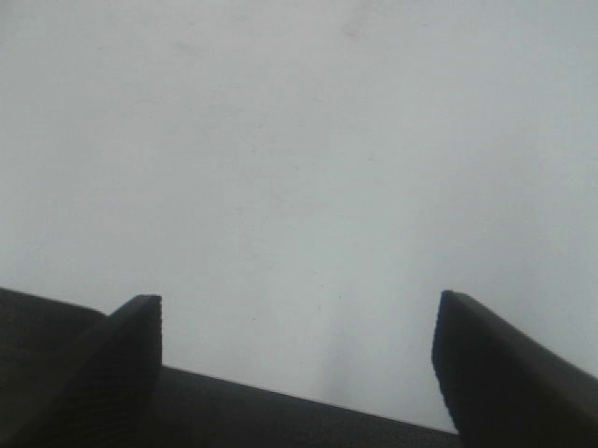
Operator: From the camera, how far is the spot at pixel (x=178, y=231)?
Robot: From the viewpoint of this photo, the spot at pixel (x=178, y=231) is 34.0 centimeters away.
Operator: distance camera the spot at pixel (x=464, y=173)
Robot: Seen from the camera, the spot at pixel (x=464, y=173) lies at a depth of 36.6 centimeters.
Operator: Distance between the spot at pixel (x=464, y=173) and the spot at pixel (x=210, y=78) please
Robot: The spot at pixel (x=464, y=173) and the spot at pixel (x=210, y=78) sit about 21.9 centimeters from each other.
